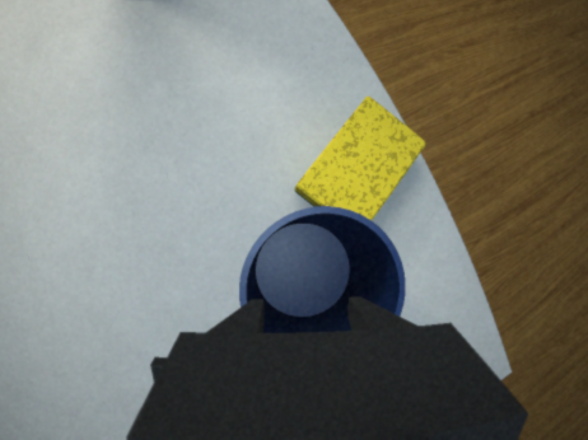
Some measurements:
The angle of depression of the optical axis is 85°.
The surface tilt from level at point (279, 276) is 0°.
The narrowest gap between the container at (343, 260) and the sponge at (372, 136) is 0.5 cm.
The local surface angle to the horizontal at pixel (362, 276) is 89°.
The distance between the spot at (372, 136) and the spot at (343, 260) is 11.4 cm.
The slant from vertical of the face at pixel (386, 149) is 90°.
